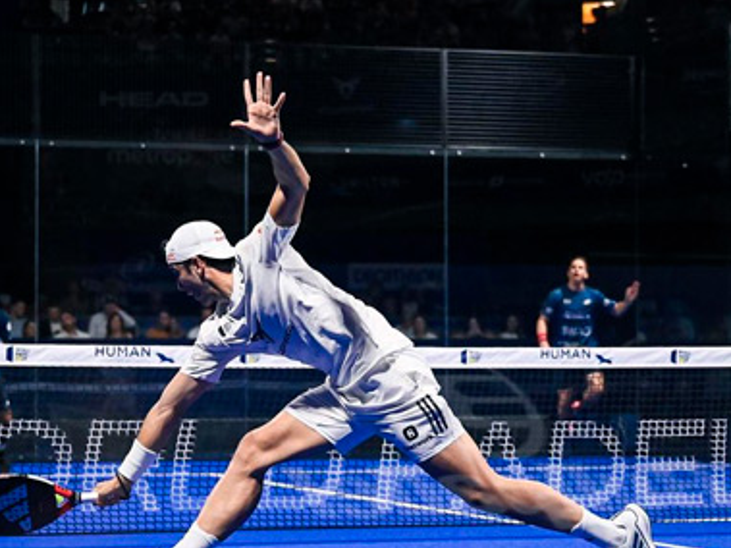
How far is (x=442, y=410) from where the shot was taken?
18.7 ft

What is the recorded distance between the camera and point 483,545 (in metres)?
7.75

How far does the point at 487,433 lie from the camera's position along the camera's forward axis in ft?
43.1

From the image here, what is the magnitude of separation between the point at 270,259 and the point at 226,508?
106cm

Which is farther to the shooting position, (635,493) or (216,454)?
(216,454)

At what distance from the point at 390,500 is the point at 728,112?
288 inches

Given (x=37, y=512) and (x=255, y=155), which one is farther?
(x=255, y=155)

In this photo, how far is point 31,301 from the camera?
1410 centimetres

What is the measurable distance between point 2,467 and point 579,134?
7.54 metres

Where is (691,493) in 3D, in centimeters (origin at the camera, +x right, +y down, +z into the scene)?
(244, 164, 1031)

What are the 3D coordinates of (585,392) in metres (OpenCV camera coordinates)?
(2.03, 1.10, 12.73)

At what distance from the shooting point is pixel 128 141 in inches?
558

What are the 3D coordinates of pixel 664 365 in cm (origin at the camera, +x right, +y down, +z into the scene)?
(196, 60, 903)

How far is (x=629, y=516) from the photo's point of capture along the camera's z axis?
19.3 feet

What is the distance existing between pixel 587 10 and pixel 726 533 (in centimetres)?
1069

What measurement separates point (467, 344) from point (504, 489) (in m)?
9.07

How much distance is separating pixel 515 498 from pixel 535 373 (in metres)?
8.45

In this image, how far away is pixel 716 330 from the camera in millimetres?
14912

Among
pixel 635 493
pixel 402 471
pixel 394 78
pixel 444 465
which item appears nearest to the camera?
pixel 444 465

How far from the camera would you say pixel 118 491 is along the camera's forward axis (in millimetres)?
6108

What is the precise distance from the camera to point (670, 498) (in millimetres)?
9847

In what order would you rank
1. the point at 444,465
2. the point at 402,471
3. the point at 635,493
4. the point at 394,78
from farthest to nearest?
1. the point at 394,78
2. the point at 402,471
3. the point at 635,493
4. the point at 444,465

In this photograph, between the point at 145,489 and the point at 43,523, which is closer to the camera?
the point at 43,523
